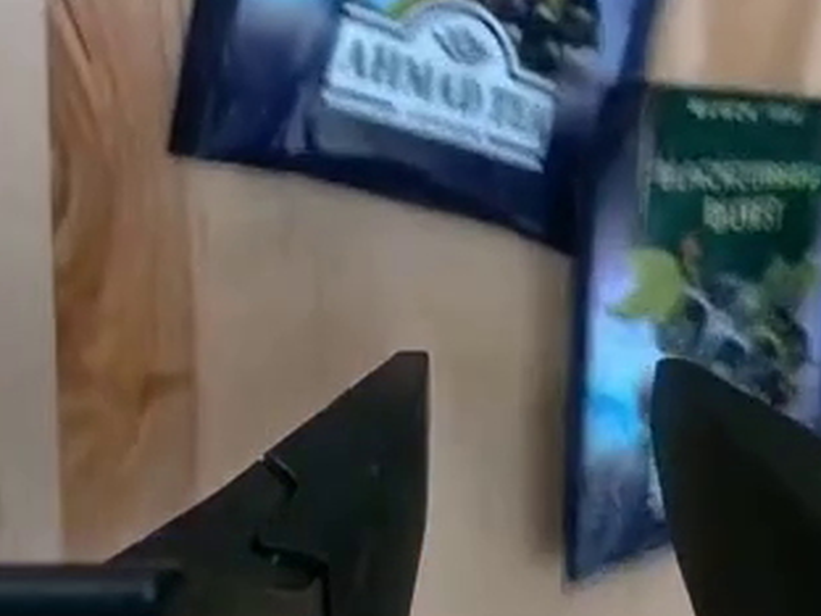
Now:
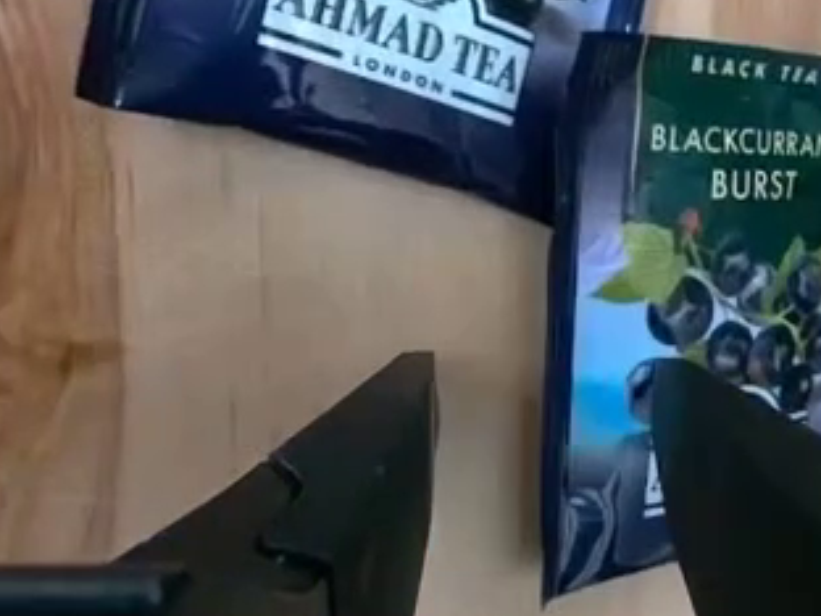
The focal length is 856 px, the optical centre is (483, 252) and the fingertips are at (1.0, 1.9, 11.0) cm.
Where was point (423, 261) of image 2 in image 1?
[461, 291]
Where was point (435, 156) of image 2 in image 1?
[474, 195]
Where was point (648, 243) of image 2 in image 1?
[655, 267]
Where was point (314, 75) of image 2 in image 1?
[371, 126]
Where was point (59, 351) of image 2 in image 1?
[140, 383]
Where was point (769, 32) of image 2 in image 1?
[754, 74]
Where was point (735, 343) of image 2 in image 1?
[726, 352]
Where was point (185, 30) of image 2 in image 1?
[259, 90]
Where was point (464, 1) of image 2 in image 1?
[499, 57]
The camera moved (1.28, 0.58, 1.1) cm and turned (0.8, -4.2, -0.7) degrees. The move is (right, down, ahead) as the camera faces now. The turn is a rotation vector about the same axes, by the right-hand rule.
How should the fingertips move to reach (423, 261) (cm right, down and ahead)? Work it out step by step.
Match in image 1: (461, 291)
Lens distortion: small
Without the rotation = (461, 291) rotated by (-0.8, 4.2, 0.7) degrees = (523, 303)
Parallax in x = 523 - 423 = 100 px
Pixels from centre = 523 - 483 = 40 px
Depth = (focal length * move right - pixels from centre * move ahead) / parallax = (856 * 1.28 - 40 * 1.1) / 100 = (1095.68 - 44) / 100 = 1051.68 / 100 = 10.5 cm
Right of the camera = (x - centre x) * depth / focal length = (423 - 483) * 10.5 / 856 = -0.7 cm
Down from the camera = (y - centre y) * depth / focal length = (261 - 252) * 10.5 / 856 = 0.1 cm
Offset = (right, down, depth) - fingertips = (-0.7, 0.1, 10.5) - (1.0, 1.9, 11.0) = (-1.7, -1.8, -0.5) cm
Between the fingers? no
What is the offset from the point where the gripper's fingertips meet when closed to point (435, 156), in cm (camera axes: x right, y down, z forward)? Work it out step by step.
Match in image 1: (474, 195)
Lens distortion: small
Without the rotation = (474, 195) rotated by (-0.8, 4.2, 0.7) degrees = (537, 207)
Parallax in x = 537 - 435 = 102 px
Pixels from centre = 537 - 483 = 54 px
Depth = (focal length * move right - pixels from centre * move ahead) / parallax = (856 * 1.28 - 54 * 1.1) / 102 = (1095.68 - 59.4) / 102 = 1036.28 / 102 = 10.2 cm
Right of the camera = (x - centre x) * depth / focal length = (435 - 483) * 10.2 / 856 = -0.6 cm
Down from the camera = (y - centre y) * depth / focal length = (156 - 252) * 10.2 / 856 = -1.1 cm
Offset = (right, down, depth) - fingertips = (-0.6, -1.1, 10.2) - (1.0, 1.9, 11.0) = (-1.6, -3.0, -0.8) cm
Between the fingers? no
